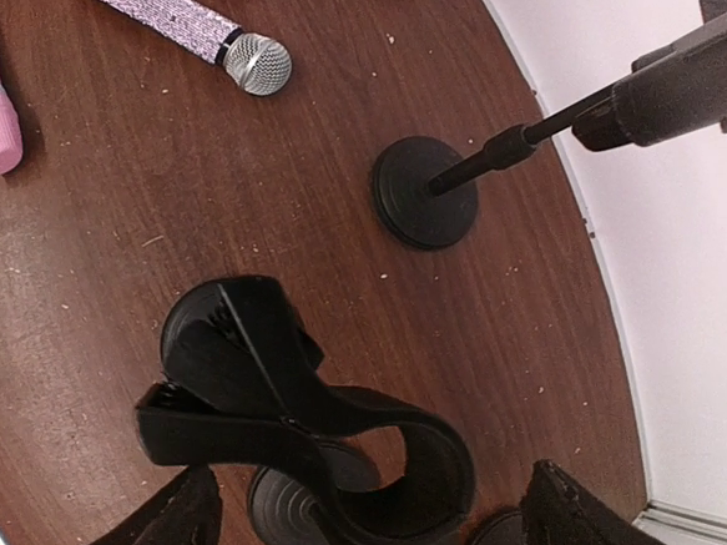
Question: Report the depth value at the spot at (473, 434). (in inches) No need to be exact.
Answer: 15 inches

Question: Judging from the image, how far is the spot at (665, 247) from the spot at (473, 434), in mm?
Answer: 322 millimeters

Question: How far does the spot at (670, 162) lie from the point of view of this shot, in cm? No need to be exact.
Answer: 38 centimeters

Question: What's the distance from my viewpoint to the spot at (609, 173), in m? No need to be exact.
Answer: 0.46 meters

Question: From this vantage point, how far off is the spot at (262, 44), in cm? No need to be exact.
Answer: 30 centimeters

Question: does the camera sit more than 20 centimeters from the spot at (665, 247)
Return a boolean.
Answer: true

